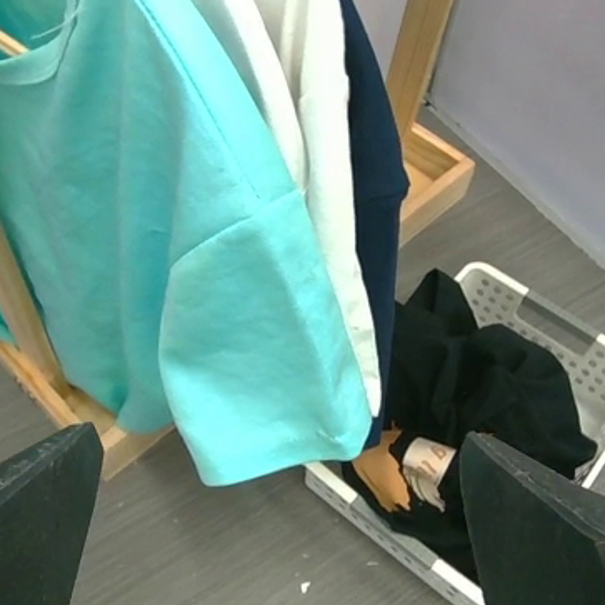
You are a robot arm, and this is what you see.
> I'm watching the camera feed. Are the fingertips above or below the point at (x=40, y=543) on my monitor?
The fingertips appear above the point at (x=40, y=543) in the camera image.
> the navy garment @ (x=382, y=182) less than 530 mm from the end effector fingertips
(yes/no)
yes
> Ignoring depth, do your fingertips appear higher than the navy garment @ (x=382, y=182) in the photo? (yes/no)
No.
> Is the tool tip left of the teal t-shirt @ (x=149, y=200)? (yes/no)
no
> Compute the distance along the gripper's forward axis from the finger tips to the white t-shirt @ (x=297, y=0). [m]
Roughly 0.208 m ahead of the tips.
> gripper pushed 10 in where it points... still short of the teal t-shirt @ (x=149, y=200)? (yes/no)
no
